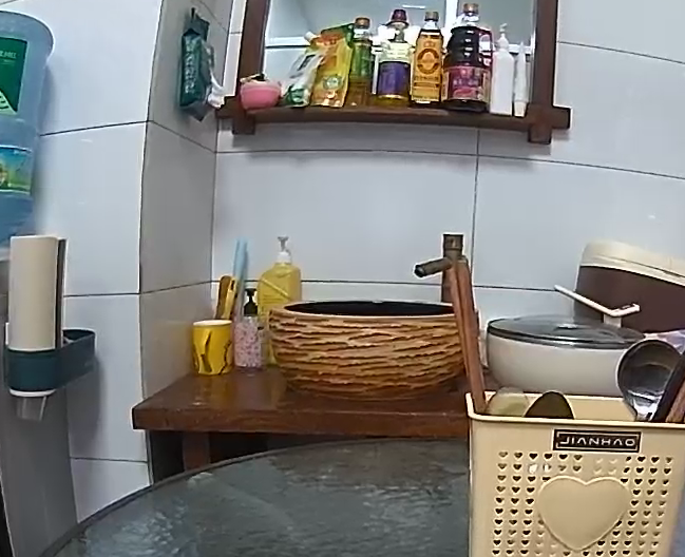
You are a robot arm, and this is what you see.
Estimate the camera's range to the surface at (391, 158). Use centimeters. Roughly 145.9 centimeters
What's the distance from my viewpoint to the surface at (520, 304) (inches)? Roughly 56.5 inches
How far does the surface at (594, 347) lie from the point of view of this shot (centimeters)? Roughly 97.8 centimeters
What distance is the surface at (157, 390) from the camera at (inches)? Roughly 46.2 inches
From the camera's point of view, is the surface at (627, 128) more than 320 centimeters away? No
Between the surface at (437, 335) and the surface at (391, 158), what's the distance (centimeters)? Roughly 54.7 centimeters
